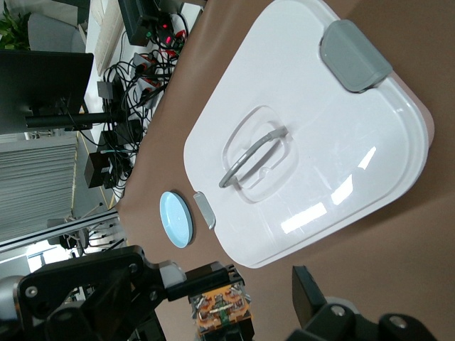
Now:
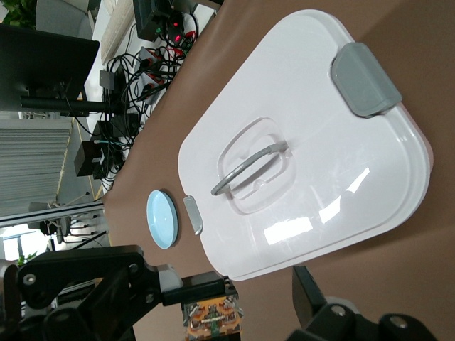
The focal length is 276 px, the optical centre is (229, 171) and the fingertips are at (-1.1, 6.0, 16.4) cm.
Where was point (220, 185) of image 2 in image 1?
[227, 177]
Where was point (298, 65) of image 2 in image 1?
[287, 49]
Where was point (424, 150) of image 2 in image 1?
[420, 118]
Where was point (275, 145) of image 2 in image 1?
[275, 132]
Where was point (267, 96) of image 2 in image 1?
[262, 84]
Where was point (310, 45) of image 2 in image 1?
[297, 29]
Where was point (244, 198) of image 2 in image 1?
[252, 187]
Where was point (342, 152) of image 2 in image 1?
[340, 129]
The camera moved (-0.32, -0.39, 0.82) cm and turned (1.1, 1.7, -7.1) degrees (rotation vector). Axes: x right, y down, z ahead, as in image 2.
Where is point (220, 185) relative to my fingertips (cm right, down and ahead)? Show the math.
In image 1: (227, 177)
Lens distortion: small
With the camera's turn undone = (227, 177) rotated by (-1.1, -1.7, 7.1) degrees = (218, 181)
Shift in y = 181 - 185 = -4 px, too small to triangulate
Depth ≈ 32.9 cm
Right of the camera = (x - centre x) × depth / focal length = (220 - 229) × 32.9 / 276 = -1.1 cm
Down from the camera = (y - centre y) × depth / focal length = (185 - 171) × 32.9 / 276 = 1.7 cm
From the fingertips = (right, down, depth) - fingertips = (-1.1, 1.7, 32.9) - (-1.1, 6.0, 16.4) = (0.0, -4.3, 16.5) cm
Between the fingers? no
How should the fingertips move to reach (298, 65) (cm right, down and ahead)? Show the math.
In image 1: (287, 49)
Lens distortion: small
With the camera's turn undone = (287, 49) rotated by (-1.1, -1.7, 7.1) degrees = (292, 63)
Shift in x = 292 - 298 = -6 px, too small to triangulate
Depth ≈ 27.5 cm
Right of the camera = (x - centre x) × depth / focal length = (298 - 229) × 27.5 / 276 = 6.9 cm
Down from the camera = (y - centre y) × depth / focal length = (65 - 171) × 27.5 / 276 = -10.6 cm
From the fingertips = (right, down, depth) - fingertips = (6.9, -10.6, 27.5) - (-1.1, 6.0, 16.4) = (8.0, -16.6, 11.1) cm
Between the fingers? no
